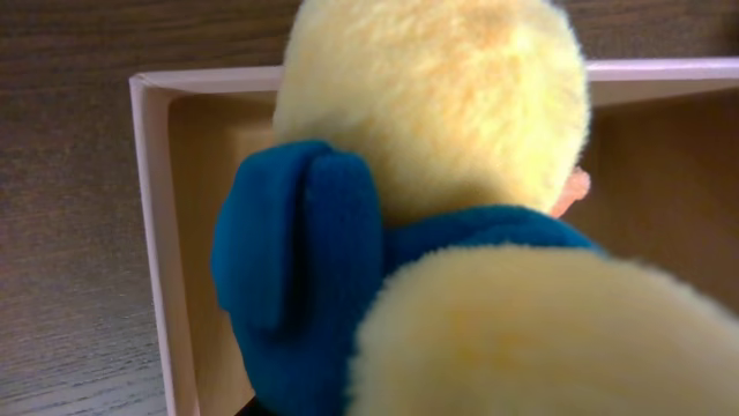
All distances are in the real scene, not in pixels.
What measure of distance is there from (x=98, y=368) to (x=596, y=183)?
0.872ft

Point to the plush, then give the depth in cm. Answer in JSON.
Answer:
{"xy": [463, 173], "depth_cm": 7.1}

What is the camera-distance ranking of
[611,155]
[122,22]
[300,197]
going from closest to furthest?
[300,197]
[122,22]
[611,155]

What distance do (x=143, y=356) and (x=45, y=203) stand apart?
8.3 cm

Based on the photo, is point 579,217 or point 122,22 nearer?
point 122,22

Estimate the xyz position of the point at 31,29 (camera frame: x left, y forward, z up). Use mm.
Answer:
(146, 160, 77)

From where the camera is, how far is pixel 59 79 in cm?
16.3

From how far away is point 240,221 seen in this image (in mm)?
66

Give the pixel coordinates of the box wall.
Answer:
(151, 231)

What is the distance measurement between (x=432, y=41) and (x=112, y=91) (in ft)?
0.531

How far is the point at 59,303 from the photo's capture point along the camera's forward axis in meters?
0.172

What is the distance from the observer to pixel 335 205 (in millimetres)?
61

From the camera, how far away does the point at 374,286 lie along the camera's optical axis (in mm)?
59

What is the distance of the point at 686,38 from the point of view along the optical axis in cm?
20.0

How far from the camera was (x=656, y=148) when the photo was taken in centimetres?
16.4

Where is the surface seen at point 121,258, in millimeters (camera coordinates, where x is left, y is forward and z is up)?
(117, 174, -23)

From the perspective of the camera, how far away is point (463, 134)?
0.227 feet

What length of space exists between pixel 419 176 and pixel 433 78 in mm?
18

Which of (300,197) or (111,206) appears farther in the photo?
(111,206)
